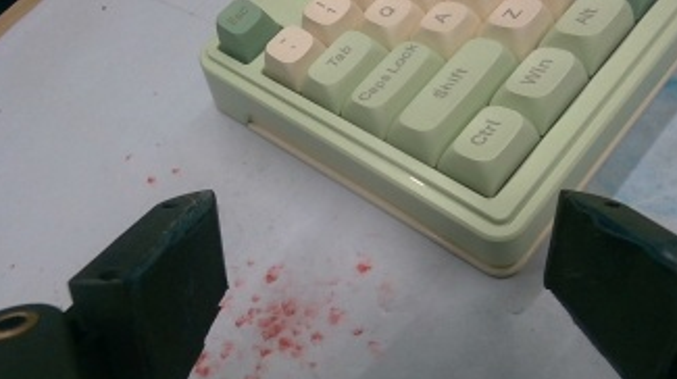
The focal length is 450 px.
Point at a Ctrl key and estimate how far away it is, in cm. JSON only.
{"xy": [492, 146], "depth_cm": 11.4}
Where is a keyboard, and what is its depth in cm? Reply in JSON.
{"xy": [459, 105], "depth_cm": 12.3}
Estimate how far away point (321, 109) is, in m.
0.14
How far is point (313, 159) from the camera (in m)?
0.16
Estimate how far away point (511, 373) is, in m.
0.12
